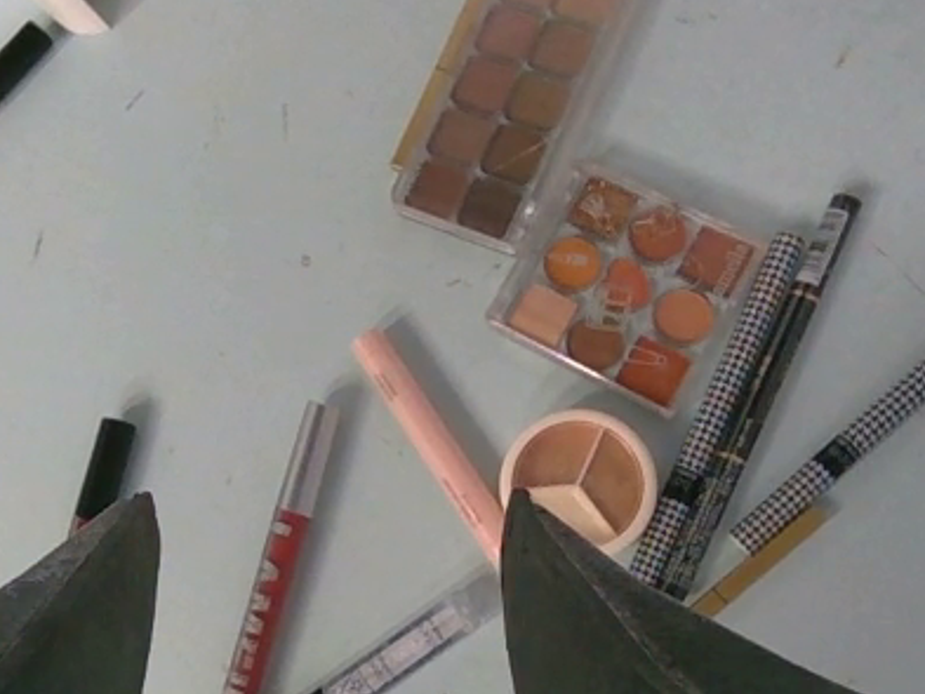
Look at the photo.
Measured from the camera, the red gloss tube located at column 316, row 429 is 0.359 metres away.
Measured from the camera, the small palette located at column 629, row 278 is 0.341 metres away.
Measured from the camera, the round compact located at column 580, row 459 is 0.327 metres away.
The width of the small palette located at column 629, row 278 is 0.073 metres.
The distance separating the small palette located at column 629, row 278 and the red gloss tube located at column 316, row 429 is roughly 0.119 metres.
